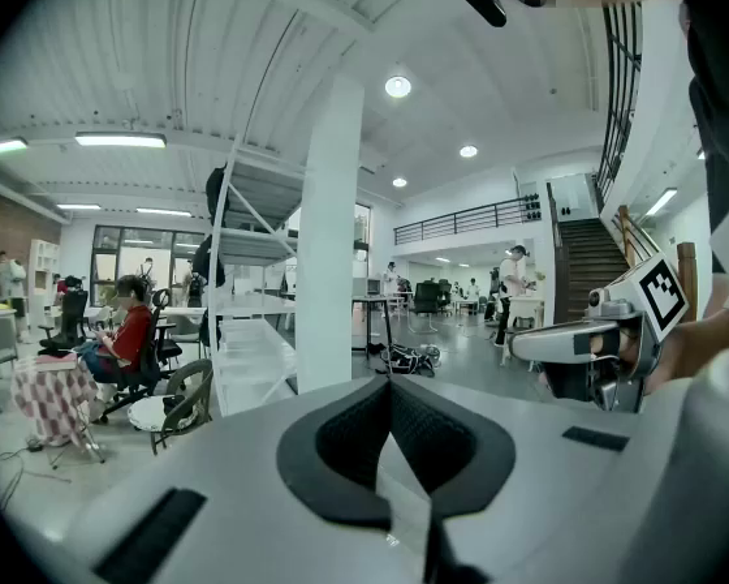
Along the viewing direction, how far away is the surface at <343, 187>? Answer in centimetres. roughly 106.3 centimetres
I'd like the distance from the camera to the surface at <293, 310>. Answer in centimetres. roughly 114.5 centimetres
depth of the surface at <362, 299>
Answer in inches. roughly 100.8 inches
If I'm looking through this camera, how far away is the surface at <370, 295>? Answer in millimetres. roughly 2789 millimetres
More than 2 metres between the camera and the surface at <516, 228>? yep
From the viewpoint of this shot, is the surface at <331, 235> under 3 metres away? yep
